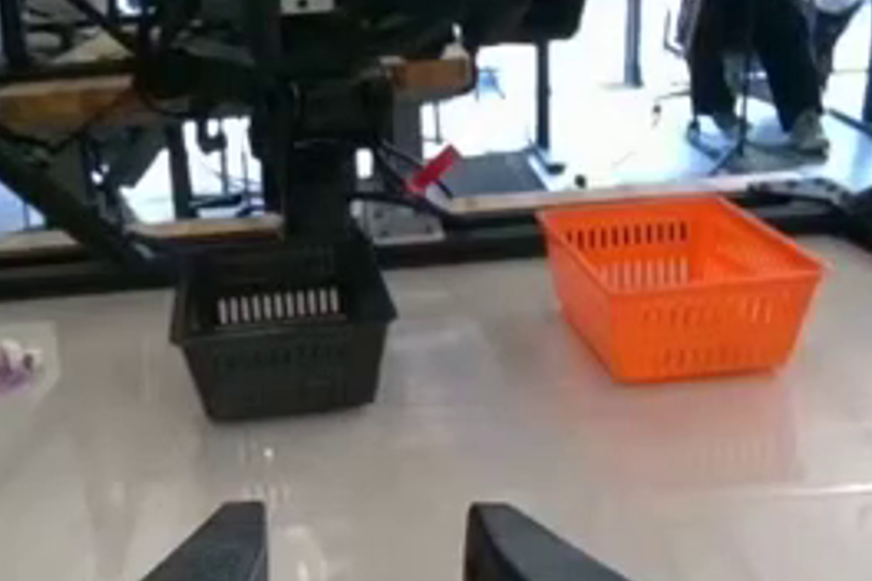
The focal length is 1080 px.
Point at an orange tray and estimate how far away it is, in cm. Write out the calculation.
Position in the image: (672, 328)
Opposite edges: (560, 299), (820, 275)
Apparent span = √((820 − 560)² + (299 − 275)²) = 261 px
True span ≈ 13.7 cm
Depth = focal length × true span / apparent span = 1080 × 13.7 / 261 = 56.7 cm
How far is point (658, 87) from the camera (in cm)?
358.3
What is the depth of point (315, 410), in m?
0.548
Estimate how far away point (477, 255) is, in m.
0.758
